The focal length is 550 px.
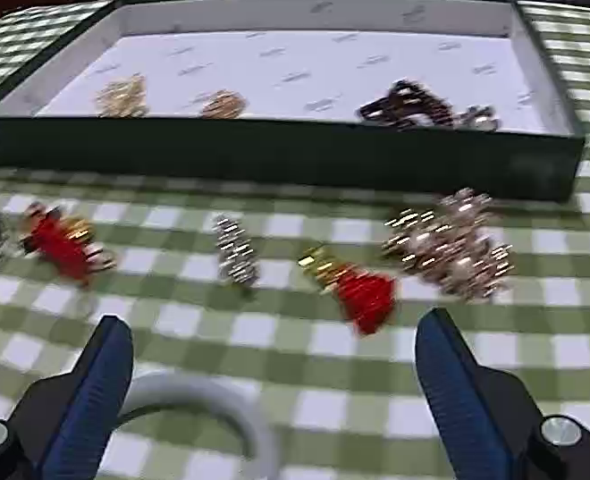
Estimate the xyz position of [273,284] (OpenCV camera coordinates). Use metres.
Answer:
(-0.008, 0.017, 0.209)

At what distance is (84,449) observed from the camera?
0.08 m

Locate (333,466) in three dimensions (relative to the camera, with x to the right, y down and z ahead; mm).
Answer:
(12, 66, 151)

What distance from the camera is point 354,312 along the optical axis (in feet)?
0.62

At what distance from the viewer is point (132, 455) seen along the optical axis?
0.16m

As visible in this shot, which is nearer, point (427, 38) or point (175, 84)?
point (175, 84)

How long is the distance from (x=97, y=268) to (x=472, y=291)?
150mm

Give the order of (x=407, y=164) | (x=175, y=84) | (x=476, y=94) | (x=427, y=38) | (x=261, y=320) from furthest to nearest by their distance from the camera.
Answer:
1. (x=427, y=38)
2. (x=175, y=84)
3. (x=476, y=94)
4. (x=407, y=164)
5. (x=261, y=320)

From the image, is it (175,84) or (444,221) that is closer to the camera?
(444,221)

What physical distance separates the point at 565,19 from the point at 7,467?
1.554 feet

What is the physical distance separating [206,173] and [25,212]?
0.10 meters

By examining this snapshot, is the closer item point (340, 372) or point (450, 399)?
point (450, 399)

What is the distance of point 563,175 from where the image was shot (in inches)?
8.67

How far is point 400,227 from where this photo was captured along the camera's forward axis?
0.21 metres

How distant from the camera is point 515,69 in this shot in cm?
33.1

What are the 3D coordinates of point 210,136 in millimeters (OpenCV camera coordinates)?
(-38, -46, 242)

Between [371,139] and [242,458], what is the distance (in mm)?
138

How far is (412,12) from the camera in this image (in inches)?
14.90

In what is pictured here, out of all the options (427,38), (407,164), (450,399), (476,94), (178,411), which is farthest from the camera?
(427,38)

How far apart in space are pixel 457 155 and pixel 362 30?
0.21 meters

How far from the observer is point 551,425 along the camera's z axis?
77 mm

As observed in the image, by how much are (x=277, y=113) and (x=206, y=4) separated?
16.3 cm

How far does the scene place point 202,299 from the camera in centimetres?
20.5
